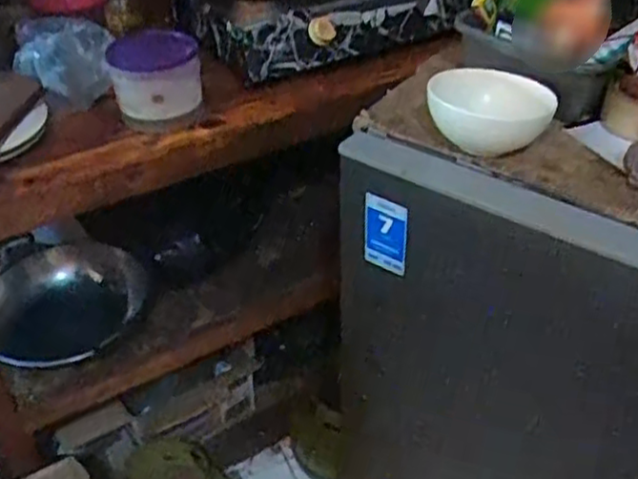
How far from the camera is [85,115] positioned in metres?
1.12

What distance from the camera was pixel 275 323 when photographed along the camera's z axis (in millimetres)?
1498

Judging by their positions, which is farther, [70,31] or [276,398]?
[276,398]

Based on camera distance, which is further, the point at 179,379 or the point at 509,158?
the point at 179,379

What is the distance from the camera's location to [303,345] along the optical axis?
1541 millimetres

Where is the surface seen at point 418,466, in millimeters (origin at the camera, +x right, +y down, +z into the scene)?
(169, 387, 1168)

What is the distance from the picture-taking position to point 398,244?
0.84 metres

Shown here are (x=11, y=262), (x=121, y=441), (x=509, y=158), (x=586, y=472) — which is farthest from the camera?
(x=121, y=441)

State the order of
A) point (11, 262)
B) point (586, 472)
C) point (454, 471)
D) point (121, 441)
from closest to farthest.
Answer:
point (586, 472) < point (454, 471) < point (11, 262) < point (121, 441)

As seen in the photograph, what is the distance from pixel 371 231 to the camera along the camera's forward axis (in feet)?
2.85

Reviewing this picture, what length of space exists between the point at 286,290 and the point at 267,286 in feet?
0.14

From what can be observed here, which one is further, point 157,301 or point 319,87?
point 157,301

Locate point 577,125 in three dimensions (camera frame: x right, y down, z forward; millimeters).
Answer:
(332, -147, 875)

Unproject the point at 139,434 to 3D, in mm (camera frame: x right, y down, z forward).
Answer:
(-379, 412, 1462)

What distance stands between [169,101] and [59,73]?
163mm

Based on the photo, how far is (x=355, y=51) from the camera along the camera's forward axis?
3.859ft

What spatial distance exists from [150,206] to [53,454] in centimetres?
55.9

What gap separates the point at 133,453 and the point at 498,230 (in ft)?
3.38

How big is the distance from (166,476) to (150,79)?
0.83 metres

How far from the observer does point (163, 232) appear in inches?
51.97

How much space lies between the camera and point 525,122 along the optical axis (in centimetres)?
75.4

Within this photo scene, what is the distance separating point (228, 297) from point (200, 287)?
6.3 centimetres

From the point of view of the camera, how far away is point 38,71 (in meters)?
1.04
